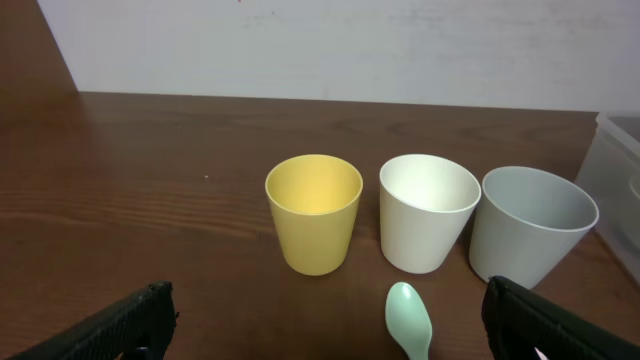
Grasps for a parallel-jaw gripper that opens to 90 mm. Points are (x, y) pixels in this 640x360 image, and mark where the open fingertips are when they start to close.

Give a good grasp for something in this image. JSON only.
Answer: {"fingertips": [[264, 199], [369, 217]]}

